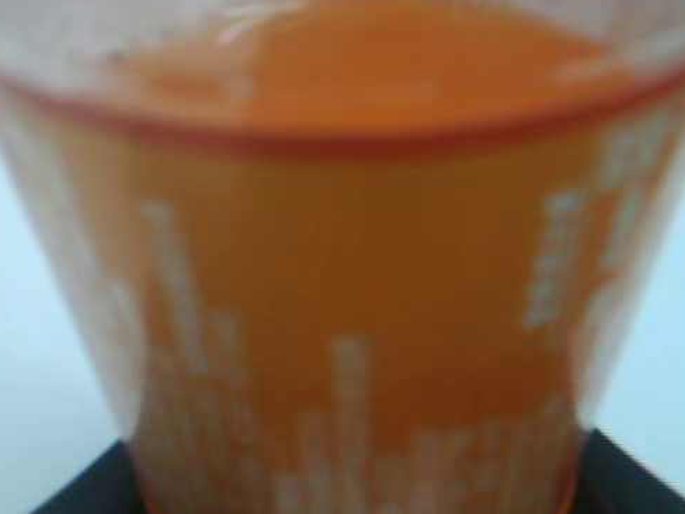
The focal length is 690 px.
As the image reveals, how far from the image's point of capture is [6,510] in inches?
7.45

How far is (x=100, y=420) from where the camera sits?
0.207 metres

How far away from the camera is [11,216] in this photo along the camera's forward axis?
278mm

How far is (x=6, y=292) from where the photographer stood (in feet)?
0.813

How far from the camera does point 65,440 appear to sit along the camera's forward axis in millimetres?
203

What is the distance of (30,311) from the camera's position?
240mm

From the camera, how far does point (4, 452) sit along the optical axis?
201 millimetres

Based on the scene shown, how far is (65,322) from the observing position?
0.237 meters

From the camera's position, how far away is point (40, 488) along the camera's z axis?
194 mm
